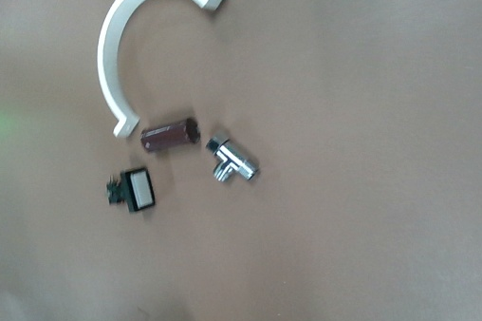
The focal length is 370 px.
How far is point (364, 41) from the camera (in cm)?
32.6
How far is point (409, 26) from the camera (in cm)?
31.1
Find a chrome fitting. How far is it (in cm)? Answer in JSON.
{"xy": [233, 160], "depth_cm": 38.1}
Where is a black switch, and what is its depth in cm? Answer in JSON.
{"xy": [132, 190], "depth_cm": 42.9}
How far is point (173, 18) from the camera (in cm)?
39.0
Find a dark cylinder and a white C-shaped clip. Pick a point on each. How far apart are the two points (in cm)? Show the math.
Dark cylinder: at (168, 134), depth ≈ 39.9 cm
White C-shaped clip: at (109, 56), depth ≈ 41.9 cm
Difference in the image plane ≈ 11.8 cm
Depth difference = 41.9 − 39.9 = 2.0 cm
Total distance = √(difference in the image plane² + depth difference²) = √(11.8² + 2.0²) = 12.0 cm
